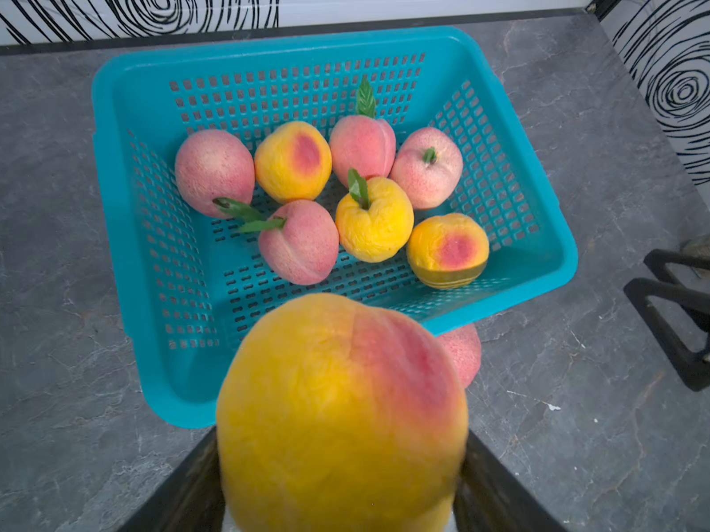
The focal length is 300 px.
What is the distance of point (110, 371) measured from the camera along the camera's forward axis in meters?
0.251

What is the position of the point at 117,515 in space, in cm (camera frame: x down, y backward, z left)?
(19.0, -22.7, 19.3)

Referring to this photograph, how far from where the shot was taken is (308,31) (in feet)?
1.394

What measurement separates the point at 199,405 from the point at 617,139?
65.9 centimetres

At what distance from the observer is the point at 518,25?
518 mm

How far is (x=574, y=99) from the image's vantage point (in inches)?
19.73

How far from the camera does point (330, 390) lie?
0.223 feet

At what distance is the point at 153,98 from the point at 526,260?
0.363 meters

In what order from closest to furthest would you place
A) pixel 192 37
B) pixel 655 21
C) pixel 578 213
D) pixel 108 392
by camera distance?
1. pixel 108 392
2. pixel 192 37
3. pixel 578 213
4. pixel 655 21

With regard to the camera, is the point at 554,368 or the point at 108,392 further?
the point at 554,368

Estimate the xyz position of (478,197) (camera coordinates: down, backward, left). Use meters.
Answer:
(-0.070, -0.334, -0.133)

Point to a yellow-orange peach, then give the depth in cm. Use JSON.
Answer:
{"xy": [342, 414], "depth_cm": 6.7}

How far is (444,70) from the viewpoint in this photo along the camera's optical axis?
1.086 ft

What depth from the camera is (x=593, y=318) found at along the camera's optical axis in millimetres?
394

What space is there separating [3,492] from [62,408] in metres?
0.062

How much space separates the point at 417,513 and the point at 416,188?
0.276 m

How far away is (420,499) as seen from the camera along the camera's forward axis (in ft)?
0.223

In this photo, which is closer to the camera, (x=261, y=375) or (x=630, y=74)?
(x=261, y=375)
